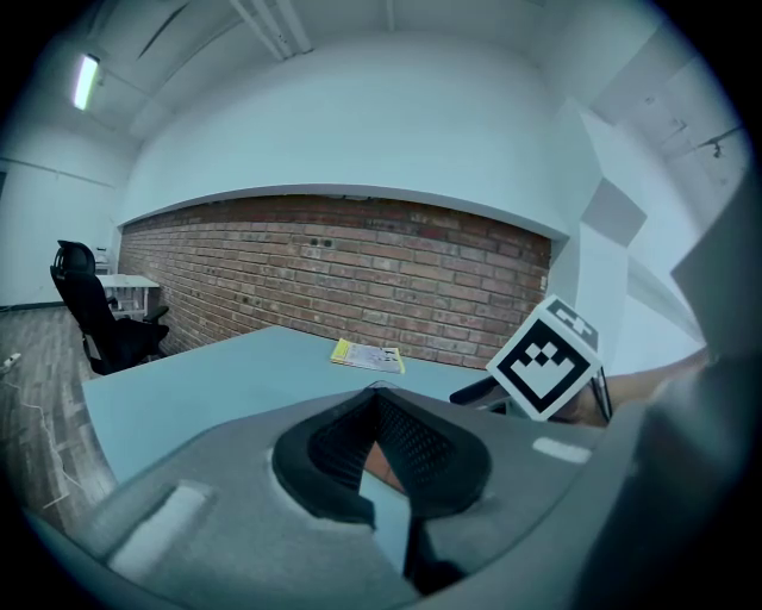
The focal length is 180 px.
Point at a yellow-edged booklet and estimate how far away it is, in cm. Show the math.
Position in the image: (367, 356)
Edge pixels: (333, 350), (403, 362)
Span in the image = √((403 − 333)² + (362 − 350)²) = 71 px
Physical span ≈ 26.6 cm
Distance from the camera = focal length × physical span / span in the image = 180 × 26.6 / 71 = 67.4 cm
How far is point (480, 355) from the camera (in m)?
0.738
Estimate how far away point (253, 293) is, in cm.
86.8
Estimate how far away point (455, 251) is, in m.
0.728
